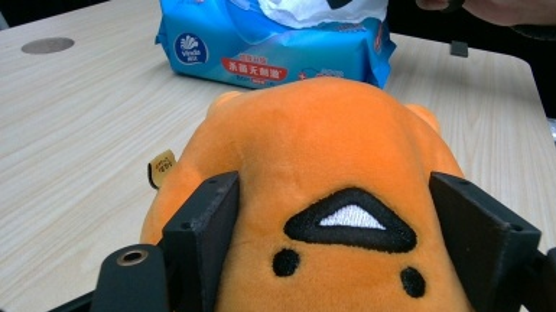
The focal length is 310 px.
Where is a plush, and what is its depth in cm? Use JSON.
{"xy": [338, 278], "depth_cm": 7.0}
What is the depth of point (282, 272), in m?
0.075
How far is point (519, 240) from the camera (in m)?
0.066
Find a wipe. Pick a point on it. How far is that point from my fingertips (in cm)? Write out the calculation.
Where the fingertips would meet: at (334, 191), depth ≈ 11.2 cm
Wipe: at (298, 13), depth ≈ 25.4 cm
Forward = object depth − fingertip depth = 25.4 − 11.2 = 14.2 cm
Right of the fingertips ≈ -1.6 cm
Down from the fingertips ≈ -13.6 cm
Total distance = √(forward² + right² + down²) = √(14.2² + (-1.6)² + (-13.6)²) = 19.7 cm
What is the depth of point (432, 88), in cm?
31.7
